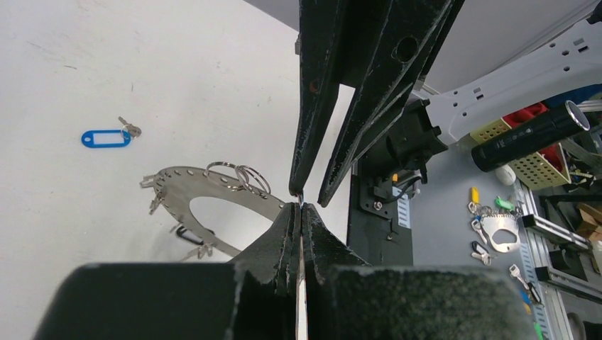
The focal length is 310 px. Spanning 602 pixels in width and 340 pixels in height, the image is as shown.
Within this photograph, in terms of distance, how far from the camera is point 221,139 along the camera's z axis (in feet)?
1.41

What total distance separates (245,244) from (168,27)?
13.77 inches

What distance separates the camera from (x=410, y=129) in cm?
45.1

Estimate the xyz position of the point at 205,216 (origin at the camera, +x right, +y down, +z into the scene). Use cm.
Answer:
(-12.2, 5.4, 37.7)

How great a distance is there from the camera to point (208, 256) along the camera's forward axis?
359mm

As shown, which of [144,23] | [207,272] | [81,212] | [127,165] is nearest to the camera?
[207,272]

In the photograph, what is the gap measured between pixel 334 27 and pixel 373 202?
0.42 meters

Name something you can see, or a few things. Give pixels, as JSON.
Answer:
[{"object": "keyring", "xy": [205, 190]}]

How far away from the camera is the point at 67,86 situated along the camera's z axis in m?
0.36

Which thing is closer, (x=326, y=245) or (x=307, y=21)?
(x=326, y=245)

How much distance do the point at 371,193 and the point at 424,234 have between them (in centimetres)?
13.6

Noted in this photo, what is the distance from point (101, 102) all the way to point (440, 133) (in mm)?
441

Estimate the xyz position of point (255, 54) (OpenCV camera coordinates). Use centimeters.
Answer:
(-8.6, -20.5, 53.1)

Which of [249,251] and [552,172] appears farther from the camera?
[552,172]

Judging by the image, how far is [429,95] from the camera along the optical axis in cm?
76.3

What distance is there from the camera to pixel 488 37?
65.0 cm

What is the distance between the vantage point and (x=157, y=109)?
1.324ft

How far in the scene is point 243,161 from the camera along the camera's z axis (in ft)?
1.43
